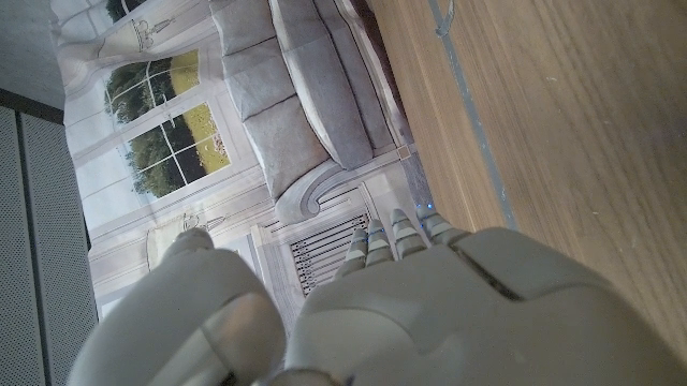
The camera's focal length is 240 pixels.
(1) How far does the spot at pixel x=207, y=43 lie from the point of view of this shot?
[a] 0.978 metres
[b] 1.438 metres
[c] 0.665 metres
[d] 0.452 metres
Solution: c
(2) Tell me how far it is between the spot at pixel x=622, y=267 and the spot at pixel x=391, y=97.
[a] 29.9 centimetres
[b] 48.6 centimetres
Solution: b
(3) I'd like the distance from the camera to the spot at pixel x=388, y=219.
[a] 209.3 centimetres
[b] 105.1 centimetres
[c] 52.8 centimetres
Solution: c
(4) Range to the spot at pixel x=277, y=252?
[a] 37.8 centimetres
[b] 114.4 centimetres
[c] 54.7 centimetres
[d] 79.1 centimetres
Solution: c
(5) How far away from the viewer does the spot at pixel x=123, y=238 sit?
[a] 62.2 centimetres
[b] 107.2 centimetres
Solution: a
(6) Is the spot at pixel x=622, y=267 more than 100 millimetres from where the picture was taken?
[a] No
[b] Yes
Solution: b
